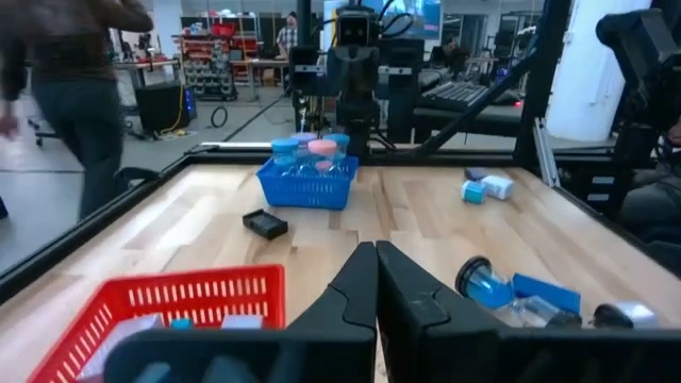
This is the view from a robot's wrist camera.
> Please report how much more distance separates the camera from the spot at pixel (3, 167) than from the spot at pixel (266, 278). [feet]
9.2 ft farther.
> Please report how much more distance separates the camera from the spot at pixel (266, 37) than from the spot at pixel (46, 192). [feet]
6.0 ft farther.
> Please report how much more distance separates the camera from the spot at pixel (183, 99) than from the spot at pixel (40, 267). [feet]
11.9 ft farther.
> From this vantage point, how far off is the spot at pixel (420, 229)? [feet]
It's 1.6 ft away.
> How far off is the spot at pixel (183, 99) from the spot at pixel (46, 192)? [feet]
Best guess: 5.9 ft.
